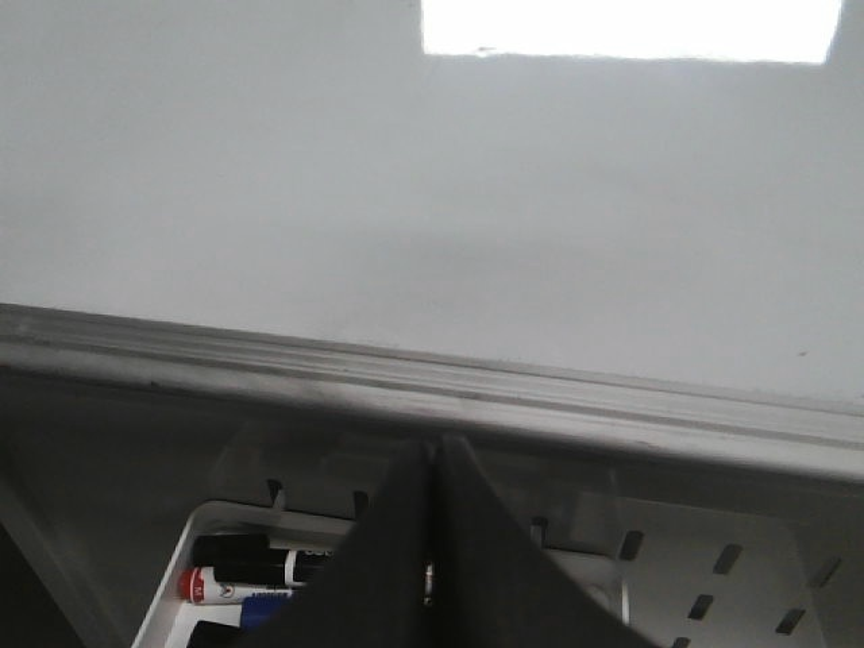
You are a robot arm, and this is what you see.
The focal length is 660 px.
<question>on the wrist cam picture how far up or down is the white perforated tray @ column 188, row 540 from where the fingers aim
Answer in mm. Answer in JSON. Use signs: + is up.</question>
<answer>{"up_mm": -142}</answer>
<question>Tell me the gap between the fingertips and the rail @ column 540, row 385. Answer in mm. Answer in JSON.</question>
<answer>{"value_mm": 88}</answer>
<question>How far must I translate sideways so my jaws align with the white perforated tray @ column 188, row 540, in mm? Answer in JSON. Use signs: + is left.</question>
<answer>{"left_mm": 116}</answer>
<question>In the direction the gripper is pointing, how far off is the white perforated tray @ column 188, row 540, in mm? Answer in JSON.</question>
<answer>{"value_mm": 160}</answer>
